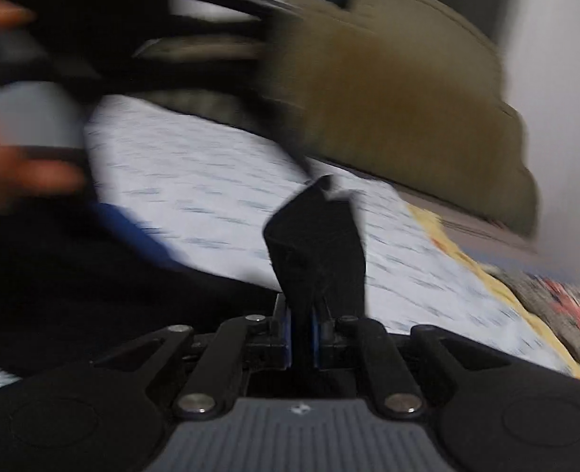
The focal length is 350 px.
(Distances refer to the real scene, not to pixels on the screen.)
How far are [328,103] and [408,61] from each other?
0.33 metres

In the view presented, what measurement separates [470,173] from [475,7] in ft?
2.43

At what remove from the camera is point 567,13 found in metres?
1.06

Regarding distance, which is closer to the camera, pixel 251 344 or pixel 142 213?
pixel 251 344

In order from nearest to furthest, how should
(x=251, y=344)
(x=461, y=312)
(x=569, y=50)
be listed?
(x=251, y=344)
(x=461, y=312)
(x=569, y=50)

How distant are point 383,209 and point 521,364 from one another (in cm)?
55.3

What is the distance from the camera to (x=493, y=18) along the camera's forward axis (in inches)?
44.12

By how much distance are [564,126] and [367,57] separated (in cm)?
115.8

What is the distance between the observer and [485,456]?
0.130ft

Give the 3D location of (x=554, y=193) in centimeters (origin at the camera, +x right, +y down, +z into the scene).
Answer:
(137.5, -21.1, 143.6)

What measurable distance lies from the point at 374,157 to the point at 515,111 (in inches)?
27.48

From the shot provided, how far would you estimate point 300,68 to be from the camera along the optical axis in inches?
40.47

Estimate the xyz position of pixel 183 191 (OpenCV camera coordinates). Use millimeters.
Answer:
(-115, -47, 361)

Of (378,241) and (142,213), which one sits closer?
(142,213)

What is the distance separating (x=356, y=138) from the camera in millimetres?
1146

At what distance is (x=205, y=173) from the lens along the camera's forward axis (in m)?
0.44

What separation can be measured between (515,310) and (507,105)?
1169 mm

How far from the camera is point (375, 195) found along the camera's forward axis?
0.67 meters

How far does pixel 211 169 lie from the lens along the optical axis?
0.46 metres

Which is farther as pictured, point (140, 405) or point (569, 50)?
point (569, 50)

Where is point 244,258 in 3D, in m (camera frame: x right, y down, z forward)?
(-0.037, 0.019, 0.281)

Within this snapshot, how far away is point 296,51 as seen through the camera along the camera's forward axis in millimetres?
1006

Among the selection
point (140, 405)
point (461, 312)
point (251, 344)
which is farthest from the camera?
point (461, 312)
